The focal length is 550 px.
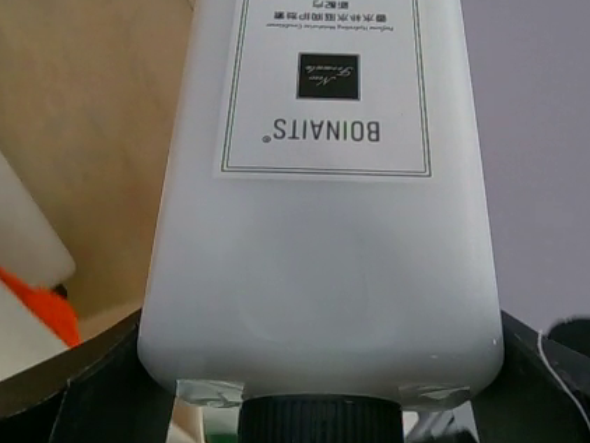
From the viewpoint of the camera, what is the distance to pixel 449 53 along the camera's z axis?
4.54 inches

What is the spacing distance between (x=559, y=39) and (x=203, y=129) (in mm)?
622

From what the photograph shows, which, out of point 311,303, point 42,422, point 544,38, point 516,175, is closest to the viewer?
point 42,422

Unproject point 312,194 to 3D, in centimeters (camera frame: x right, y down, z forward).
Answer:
(0.3, -0.5, 10.4)

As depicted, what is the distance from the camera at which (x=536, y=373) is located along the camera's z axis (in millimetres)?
88

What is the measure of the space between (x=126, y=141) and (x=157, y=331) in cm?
27.3

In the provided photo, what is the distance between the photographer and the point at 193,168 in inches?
4.27

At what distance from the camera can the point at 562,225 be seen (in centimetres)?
66.8

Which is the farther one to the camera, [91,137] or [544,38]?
[544,38]

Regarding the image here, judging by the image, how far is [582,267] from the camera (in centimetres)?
66.7

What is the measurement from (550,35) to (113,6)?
506 millimetres

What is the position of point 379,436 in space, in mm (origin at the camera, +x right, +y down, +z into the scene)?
(16, 41, 101)

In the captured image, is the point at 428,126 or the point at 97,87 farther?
the point at 97,87

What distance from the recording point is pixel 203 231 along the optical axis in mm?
103

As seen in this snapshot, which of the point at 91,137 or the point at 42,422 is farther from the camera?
the point at 91,137

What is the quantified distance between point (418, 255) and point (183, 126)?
54 mm

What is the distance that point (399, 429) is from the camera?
10.6 centimetres

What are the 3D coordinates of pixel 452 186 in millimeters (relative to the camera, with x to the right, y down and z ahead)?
(31, -7, 104)

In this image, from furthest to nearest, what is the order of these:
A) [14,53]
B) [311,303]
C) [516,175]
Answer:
[516,175]
[14,53]
[311,303]

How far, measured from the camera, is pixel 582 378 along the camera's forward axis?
0.082m

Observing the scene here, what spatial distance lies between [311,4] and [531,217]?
64.7 centimetres

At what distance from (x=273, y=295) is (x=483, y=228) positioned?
4.2 cm

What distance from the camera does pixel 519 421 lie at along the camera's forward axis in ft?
0.314
